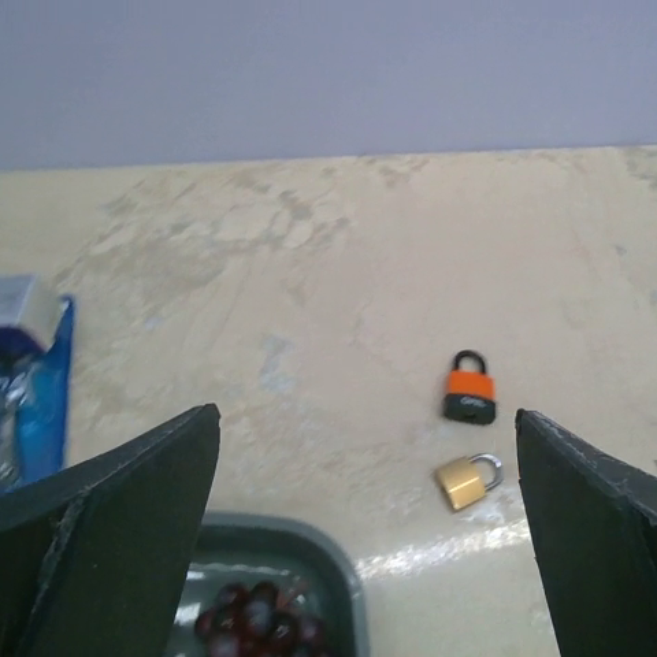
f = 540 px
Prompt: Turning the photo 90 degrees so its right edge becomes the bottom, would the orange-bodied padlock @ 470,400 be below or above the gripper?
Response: Below.

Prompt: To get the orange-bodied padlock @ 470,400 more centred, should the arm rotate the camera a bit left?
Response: No.

